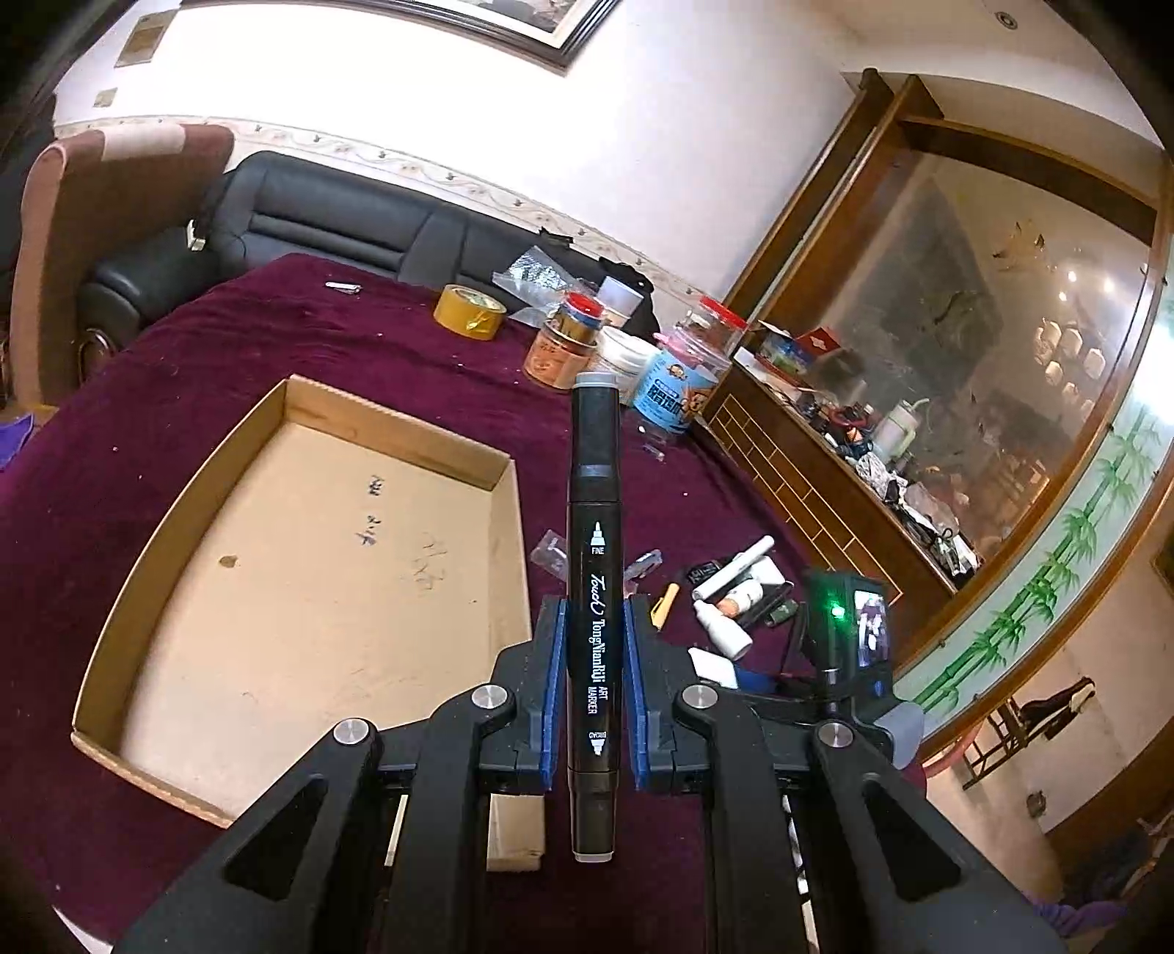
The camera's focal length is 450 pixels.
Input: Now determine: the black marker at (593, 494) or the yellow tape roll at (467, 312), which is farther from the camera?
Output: the yellow tape roll
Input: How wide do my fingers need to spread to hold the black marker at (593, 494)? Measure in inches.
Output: ~0.5 inches
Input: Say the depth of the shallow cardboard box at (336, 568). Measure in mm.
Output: ~230 millimeters
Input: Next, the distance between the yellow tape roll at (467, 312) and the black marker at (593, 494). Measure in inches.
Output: ~23.1 inches
